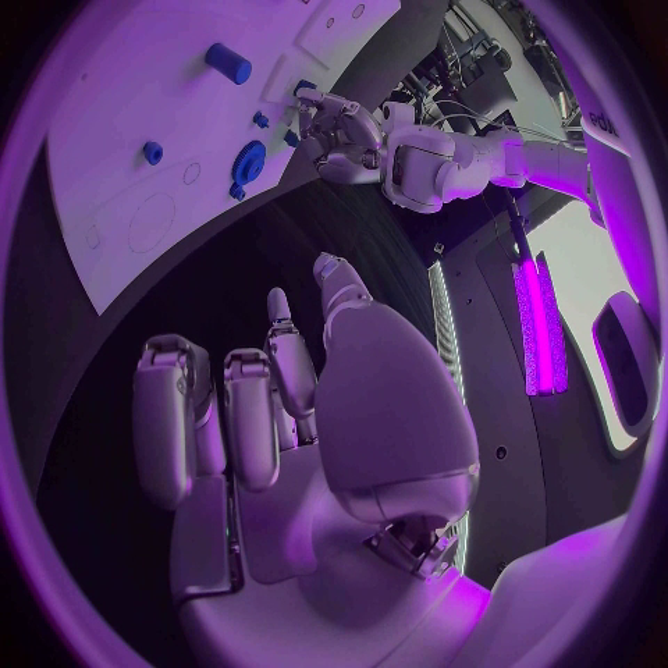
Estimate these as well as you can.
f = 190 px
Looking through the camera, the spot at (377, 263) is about 1.45 metres away.
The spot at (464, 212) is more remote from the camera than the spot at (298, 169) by 1.61 metres.
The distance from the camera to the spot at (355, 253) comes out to 1.23 metres.
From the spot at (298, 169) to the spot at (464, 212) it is 2.76 metres.
